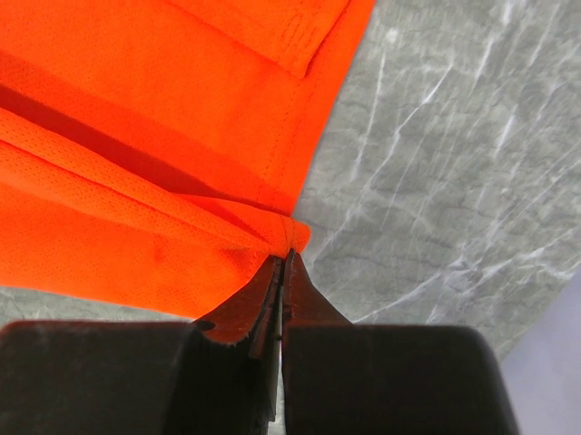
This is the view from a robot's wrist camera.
Relative to the camera, pixel (366,55) sits at a depth of 150 millimeters.
From the lens, pixel (365,293) is about 197 millimeters away.
Comparing how far pixel (451,215) and pixel (99,106) are from the camera, the nearer is pixel (99,106).
The straight-line distance between pixel (173,24) and pixel (366,55) is 77 millimeters.
Between pixel (497,24) and pixel (173,24), the one that lies farther from the camera is pixel (497,24).
The camera is separated from pixel (39,269) by 149 millimeters.
The real-world distance between pixel (365,293) and pixel (99,106) is approximately 154 millimeters.
